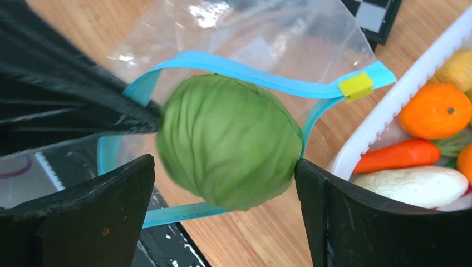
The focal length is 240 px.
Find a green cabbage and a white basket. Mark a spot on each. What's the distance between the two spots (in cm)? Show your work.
Green cabbage: at (230, 140), depth ~ 11.9 cm
White basket: at (379, 133), depth ~ 21.9 cm
Difference in the image plane ~ 13.6 cm
Depth difference = 21.9 - 11.9 = 10.0 cm
Distance = sqrt(difference in the image plane**2 + depth difference**2) = sqrt(13.6**2 + 10.0**2) = 16.9 cm
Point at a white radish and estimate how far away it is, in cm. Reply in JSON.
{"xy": [427, 186], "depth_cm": 28.8}
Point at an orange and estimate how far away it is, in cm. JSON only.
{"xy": [434, 115], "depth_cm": 28.9}
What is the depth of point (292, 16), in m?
0.37
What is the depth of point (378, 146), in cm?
35.0
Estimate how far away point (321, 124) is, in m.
0.37
